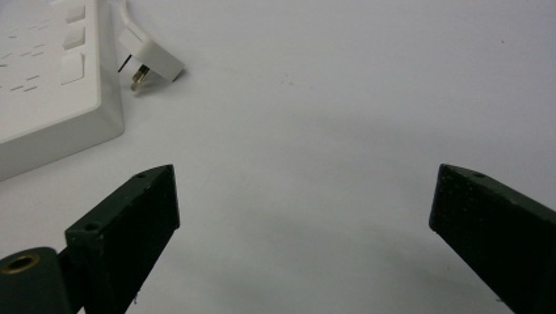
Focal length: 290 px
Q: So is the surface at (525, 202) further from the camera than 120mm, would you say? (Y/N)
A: N
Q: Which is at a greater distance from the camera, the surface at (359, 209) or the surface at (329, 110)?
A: Given the surface at (359, 209) and the surface at (329, 110), the farther one from the lens is the surface at (329, 110).
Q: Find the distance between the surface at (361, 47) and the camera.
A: The estimated depth of the surface at (361, 47) from the camera is 198mm.
